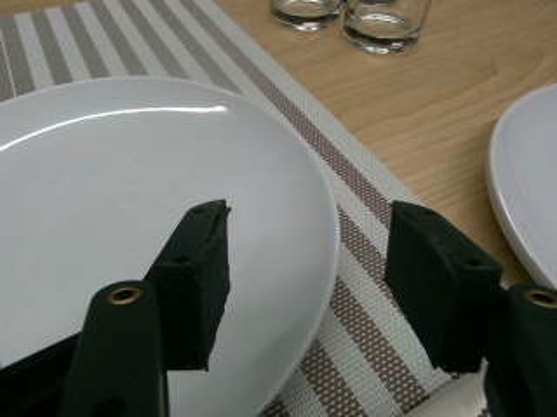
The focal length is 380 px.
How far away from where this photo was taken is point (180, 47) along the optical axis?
272 mm

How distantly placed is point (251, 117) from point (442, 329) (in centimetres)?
15.1

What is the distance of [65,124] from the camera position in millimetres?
203

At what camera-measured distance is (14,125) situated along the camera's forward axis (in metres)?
0.19

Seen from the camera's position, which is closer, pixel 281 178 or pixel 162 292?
pixel 162 292

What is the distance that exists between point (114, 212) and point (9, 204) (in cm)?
4.9

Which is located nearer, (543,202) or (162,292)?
(162,292)

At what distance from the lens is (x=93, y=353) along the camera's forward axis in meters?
0.05

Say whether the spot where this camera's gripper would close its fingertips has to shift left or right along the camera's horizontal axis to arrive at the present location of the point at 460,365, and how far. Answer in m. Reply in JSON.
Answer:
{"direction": "right", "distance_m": 0.029}

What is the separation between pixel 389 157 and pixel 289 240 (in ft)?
0.27

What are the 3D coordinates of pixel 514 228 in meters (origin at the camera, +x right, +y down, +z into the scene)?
(0.092, 0.008, 0.149)

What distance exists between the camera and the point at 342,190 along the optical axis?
0.19m

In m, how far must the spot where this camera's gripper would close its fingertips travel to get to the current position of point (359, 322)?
0.06

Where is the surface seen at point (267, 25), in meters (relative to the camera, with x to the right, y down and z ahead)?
(-0.009, -0.145, 0.298)

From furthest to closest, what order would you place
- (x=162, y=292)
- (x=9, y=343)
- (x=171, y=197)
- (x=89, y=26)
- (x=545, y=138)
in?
(x=89, y=26)
(x=545, y=138)
(x=171, y=197)
(x=9, y=343)
(x=162, y=292)

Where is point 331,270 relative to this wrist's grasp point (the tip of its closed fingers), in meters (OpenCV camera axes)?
(0.012, 0.015, 0.026)

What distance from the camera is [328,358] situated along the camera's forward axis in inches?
5.43

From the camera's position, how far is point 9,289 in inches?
5.73

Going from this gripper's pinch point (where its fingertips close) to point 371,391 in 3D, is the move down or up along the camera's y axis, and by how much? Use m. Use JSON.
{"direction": "down", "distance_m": 0.056}

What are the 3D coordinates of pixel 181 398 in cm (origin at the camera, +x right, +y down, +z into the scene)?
(-3.1, 6.0, 11.9)

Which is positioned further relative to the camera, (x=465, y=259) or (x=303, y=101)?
(x=303, y=101)

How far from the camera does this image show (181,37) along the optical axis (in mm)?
282

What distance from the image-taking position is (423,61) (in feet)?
0.89

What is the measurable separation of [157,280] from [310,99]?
0.19 meters

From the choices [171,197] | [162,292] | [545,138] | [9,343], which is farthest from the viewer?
[545,138]

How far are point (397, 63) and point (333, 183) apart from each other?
130 millimetres

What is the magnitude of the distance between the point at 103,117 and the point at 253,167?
0.09 meters
